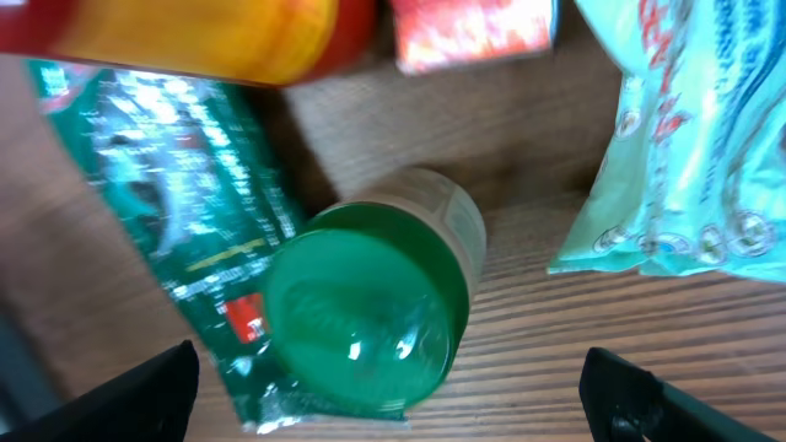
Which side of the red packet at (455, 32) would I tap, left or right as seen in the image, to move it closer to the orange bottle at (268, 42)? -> right
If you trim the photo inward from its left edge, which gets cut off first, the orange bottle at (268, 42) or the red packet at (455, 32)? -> the orange bottle
